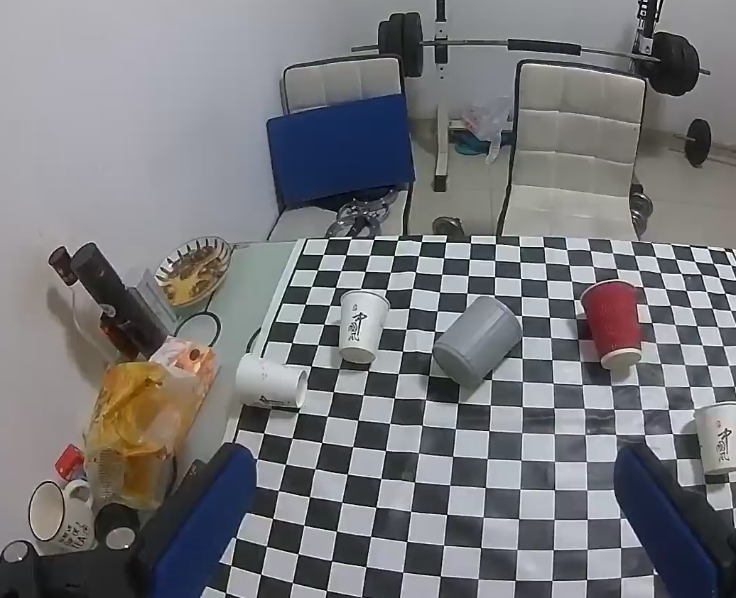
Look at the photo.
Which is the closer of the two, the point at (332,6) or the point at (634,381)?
the point at (634,381)

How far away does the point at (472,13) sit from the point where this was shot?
approx. 1.86 metres

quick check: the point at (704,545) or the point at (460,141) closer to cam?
the point at (704,545)

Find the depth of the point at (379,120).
approx. 1.32 metres

